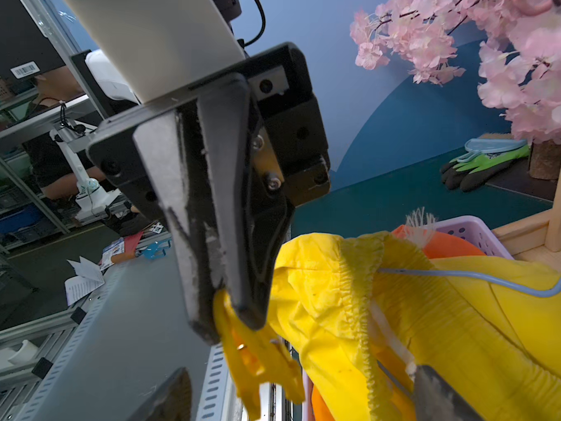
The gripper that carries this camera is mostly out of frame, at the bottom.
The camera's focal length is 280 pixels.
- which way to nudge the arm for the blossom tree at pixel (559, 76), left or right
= right
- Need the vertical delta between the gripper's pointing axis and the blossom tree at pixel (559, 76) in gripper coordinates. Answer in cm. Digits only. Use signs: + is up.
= 9
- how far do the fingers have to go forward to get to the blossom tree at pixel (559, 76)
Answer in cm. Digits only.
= 21
